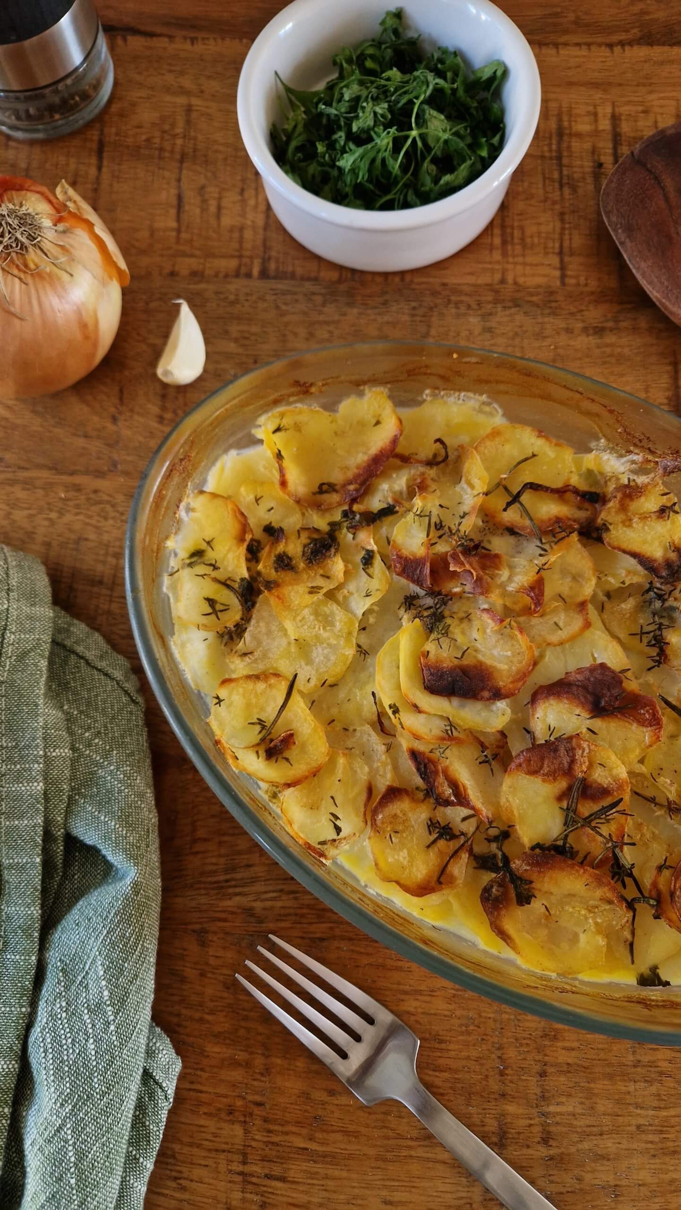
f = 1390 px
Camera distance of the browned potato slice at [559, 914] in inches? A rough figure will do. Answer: 15 inches
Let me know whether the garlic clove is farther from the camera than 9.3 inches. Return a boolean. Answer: True
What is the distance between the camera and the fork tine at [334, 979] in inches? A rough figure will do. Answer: 18 inches
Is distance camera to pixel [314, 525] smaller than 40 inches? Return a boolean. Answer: True
